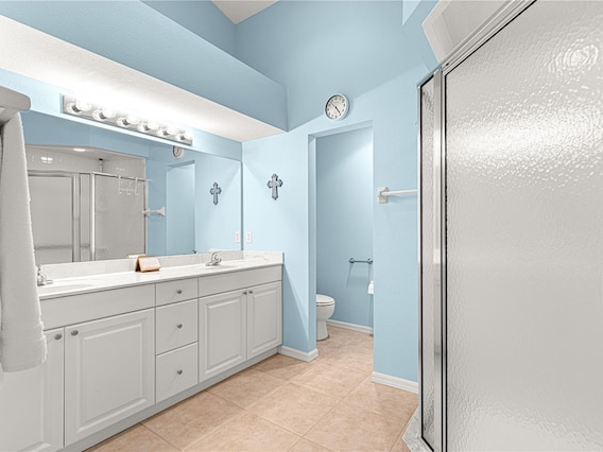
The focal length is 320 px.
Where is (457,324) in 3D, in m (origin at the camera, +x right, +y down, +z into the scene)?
(0.62, 0.39, 1.26)

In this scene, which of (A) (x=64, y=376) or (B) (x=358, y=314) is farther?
(B) (x=358, y=314)

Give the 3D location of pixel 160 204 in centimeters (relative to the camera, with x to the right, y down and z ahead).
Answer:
(-112, -17, 265)

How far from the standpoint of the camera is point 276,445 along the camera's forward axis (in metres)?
1.73

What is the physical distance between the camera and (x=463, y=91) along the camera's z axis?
48.6 inches

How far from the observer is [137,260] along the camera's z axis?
2.41 meters

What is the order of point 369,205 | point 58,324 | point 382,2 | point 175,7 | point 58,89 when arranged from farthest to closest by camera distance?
point 369,205 > point 175,7 > point 382,2 > point 58,89 > point 58,324

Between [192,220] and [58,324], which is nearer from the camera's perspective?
[58,324]

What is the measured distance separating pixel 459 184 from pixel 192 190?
2.36 m

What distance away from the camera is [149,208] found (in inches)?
100

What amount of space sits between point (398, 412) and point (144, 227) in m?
2.20

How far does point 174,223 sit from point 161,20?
146 cm

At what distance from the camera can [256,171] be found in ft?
10.5

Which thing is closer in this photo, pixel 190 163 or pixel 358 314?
pixel 190 163

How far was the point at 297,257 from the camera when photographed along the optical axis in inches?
115

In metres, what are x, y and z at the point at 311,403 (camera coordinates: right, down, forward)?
(0.07, 1.17, 2.14)

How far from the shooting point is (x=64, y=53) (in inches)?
68.0

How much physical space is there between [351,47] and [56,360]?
2821mm

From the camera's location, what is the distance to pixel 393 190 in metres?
2.38

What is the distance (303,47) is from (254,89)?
69 cm

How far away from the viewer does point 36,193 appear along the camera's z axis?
1.95 metres

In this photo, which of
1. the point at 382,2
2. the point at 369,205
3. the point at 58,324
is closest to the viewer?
the point at 58,324

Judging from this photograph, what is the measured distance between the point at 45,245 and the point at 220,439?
59.5 inches
